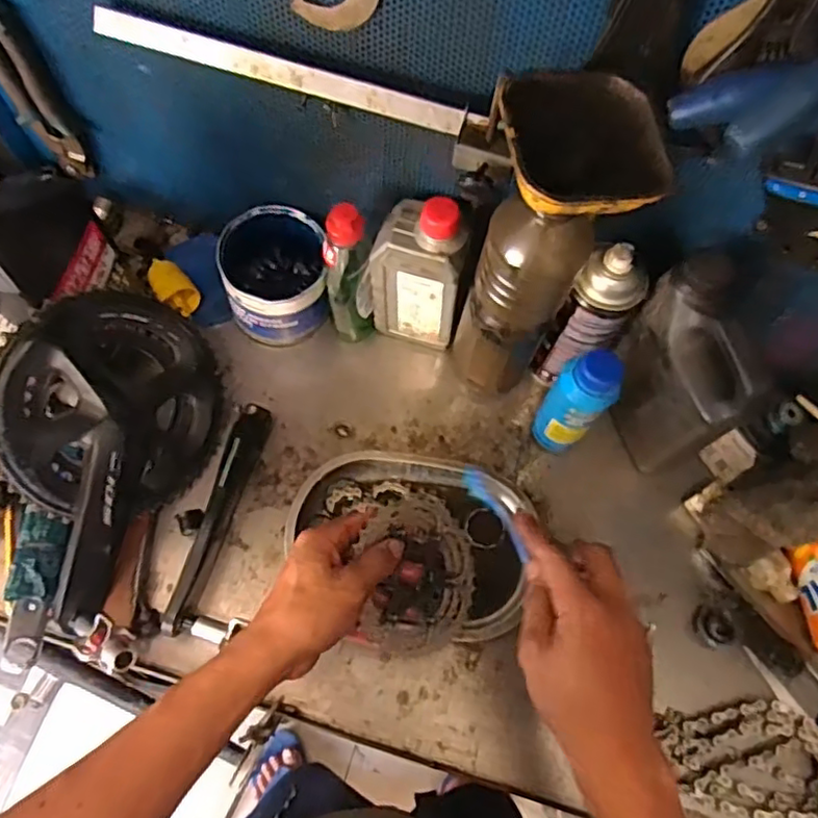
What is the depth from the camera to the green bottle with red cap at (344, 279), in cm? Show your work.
Edges: (342, 202), (350, 341)
Physical span parallel to the image plane: about 13.1 cm
Apparent span = sqrt((350 - 342)^2 + (341 - 202)^2) = 139 px
Focal length: about 650 px
Depth = focal length * physical span / apparent span = 650 * 13.1 / 139 = 61.3 cm
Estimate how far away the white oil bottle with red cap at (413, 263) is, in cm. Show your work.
Edges: (436, 195), (410, 341)
Physical span parallel to the image plane: about 13.6 cm
Apparent span = sqrt((436 - 410)^2 + (341 - 195)^2) = 148 px
Depth = focal length * physical span / apparent span = 650 * 13.6 / 148 = 59.7 cm
